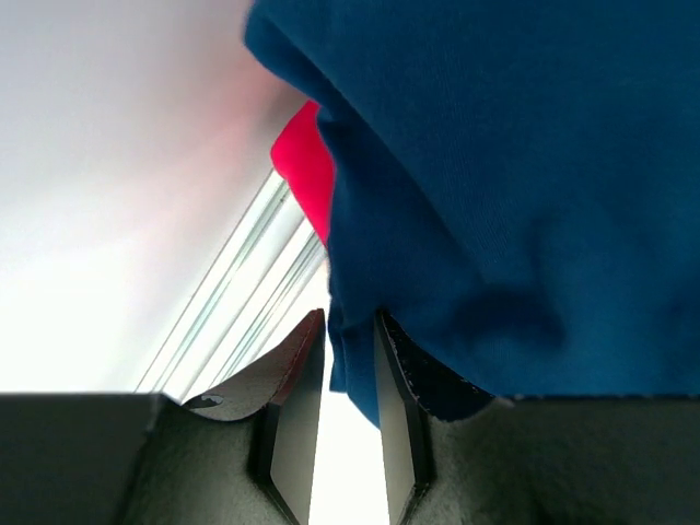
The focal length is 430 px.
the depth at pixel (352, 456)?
About 0.279 m from the camera.

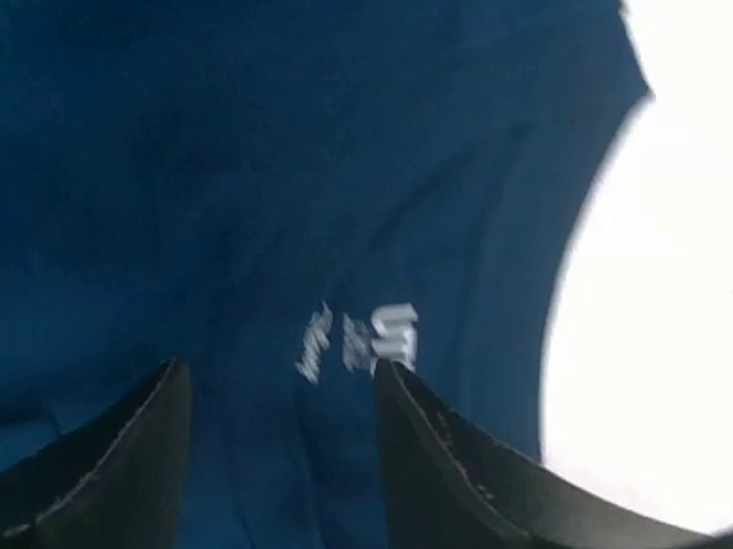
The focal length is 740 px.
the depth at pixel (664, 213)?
About 0.216 m from the camera.

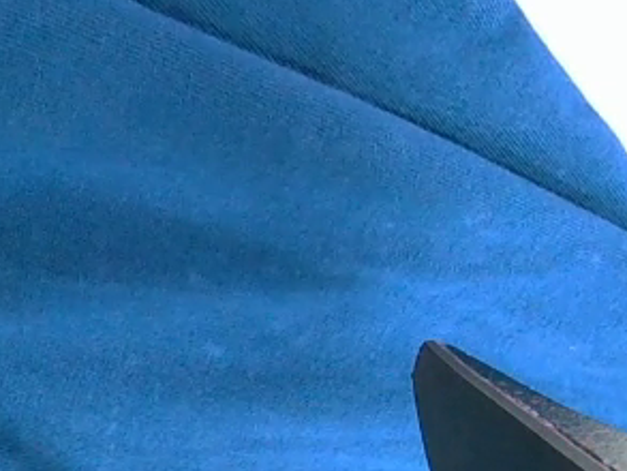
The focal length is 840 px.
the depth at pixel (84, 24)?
About 0.135 m from the camera.

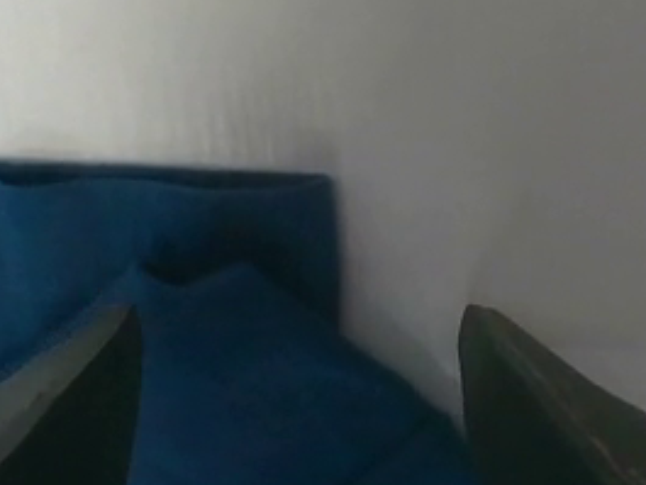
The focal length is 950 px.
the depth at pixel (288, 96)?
About 0.155 m from the camera.

